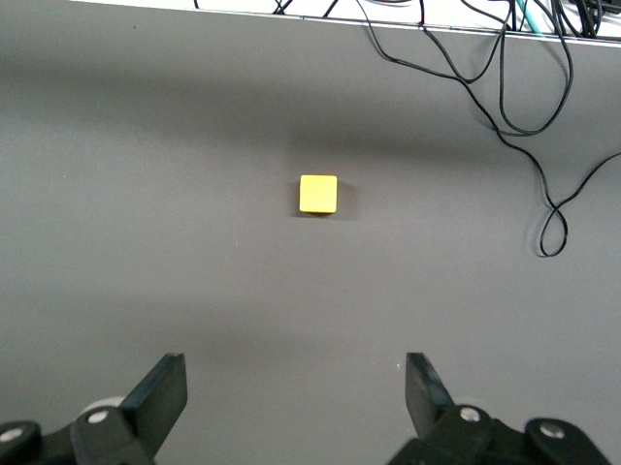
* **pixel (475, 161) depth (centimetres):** 55.4
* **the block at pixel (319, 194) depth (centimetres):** 52.1
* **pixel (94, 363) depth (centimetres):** 58.2
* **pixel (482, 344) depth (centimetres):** 56.0
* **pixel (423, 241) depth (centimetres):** 55.9
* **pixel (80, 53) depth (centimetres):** 57.0
